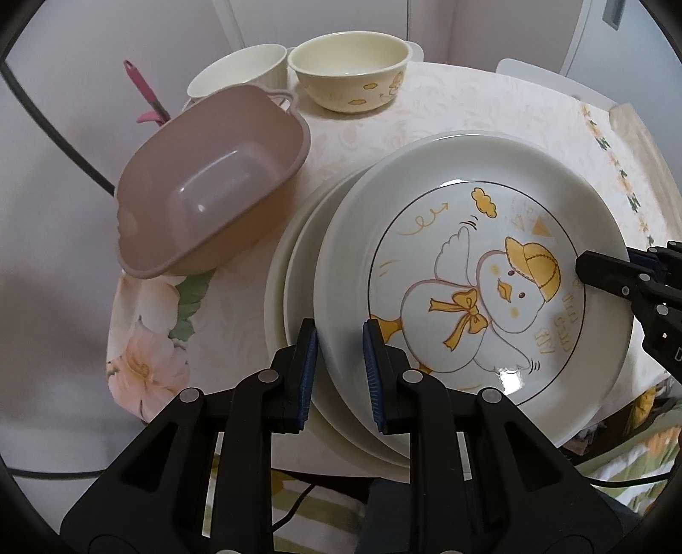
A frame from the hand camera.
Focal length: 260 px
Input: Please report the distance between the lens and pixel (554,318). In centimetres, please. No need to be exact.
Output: 13 centimetres
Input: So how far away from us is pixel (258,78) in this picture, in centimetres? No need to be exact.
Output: 20 centimetres
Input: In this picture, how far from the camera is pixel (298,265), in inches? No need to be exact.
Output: 5 inches
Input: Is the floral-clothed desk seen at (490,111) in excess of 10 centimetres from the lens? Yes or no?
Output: yes
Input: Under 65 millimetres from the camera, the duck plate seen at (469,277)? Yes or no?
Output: no
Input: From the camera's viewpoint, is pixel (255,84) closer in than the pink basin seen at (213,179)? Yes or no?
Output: yes
